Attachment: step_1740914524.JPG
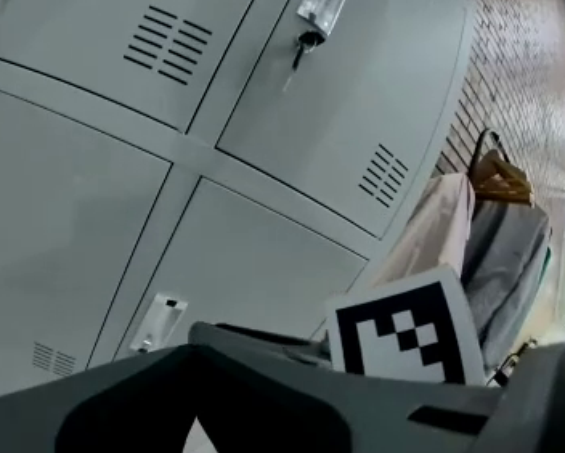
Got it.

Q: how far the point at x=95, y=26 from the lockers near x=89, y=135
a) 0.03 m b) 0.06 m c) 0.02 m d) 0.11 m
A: d
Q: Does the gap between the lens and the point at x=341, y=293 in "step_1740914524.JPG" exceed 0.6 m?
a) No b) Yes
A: a
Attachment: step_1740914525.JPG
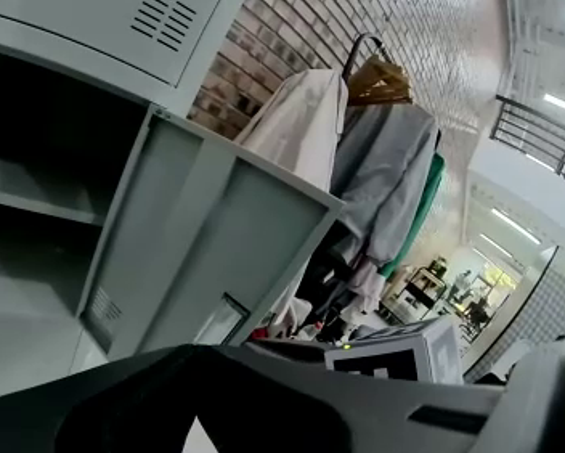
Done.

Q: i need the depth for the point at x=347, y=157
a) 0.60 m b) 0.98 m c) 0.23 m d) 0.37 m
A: b
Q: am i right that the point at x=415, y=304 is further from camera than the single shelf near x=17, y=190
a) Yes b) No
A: a
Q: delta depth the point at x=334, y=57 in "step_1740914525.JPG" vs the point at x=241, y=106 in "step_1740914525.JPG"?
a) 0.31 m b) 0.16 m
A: b
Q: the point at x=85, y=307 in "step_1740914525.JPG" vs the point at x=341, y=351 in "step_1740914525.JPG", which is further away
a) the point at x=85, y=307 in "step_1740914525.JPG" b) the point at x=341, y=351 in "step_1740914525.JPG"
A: a
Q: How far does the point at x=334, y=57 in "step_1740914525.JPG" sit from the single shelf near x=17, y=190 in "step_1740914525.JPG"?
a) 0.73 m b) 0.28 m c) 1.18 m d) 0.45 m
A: c
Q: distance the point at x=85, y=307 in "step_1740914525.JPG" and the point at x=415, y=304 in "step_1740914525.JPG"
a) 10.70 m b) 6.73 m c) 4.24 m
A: c
